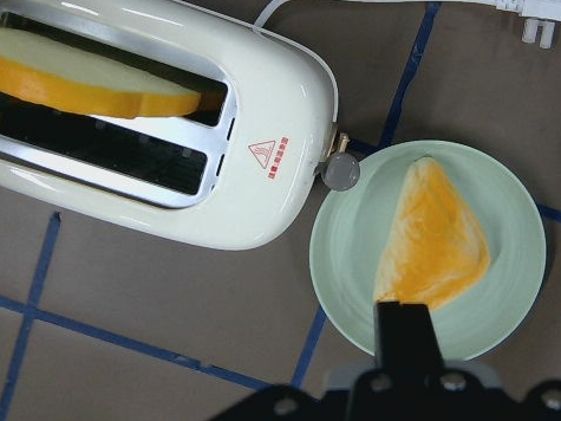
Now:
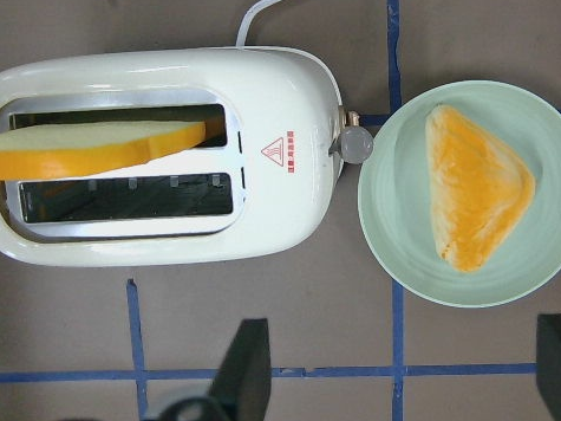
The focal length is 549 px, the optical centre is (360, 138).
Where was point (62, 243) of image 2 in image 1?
[7, 161]
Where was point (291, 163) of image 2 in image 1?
[273, 169]
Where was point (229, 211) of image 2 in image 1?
[193, 192]
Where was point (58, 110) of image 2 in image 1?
[57, 26]
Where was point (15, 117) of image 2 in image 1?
[8, 15]
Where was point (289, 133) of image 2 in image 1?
[284, 139]
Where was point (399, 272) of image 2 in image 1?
[328, 302]
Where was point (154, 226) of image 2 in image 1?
[110, 179]
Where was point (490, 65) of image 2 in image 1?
[488, 137]
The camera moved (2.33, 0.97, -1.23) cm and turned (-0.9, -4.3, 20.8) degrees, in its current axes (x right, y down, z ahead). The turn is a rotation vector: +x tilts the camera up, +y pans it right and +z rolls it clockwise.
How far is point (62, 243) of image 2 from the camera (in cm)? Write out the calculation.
In image 1: (7, 161)
Lens distortion: small
Without the rotation = (7, 161) rotated by (0.9, 4.3, -20.8) degrees = (90, 263)
Shift in x = 90 - 62 = 28 px
Pixels from centre = 90 - 360 = -270 px
Depth = (focal length * move right - pixels from centre * move ahead) / shift = (549 * 2.33 - (-270) * (-1.23)) / 28 = (1279.17 - 332.1) / 28 = 947.07 / 28 = 33.8 cm
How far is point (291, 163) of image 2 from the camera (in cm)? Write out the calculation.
In image 1: (273, 169)
Lens distortion: small
Without the rotation = (273, 169) rotated by (0.9, 4.3, -20.8) degrees = (329, 182)
Shift in x = 329 - 291 = 38 px
Pixels from centre = 329 - 360 = -31 px
Depth = (focal length * move right - pixels from centre * move ahead) / shift = (549 * 2.33 - (-31) * (-1.23)) / 38 = (1279.17 - 38.13) / 38 = 1241.04 / 38 = 32.7 cm
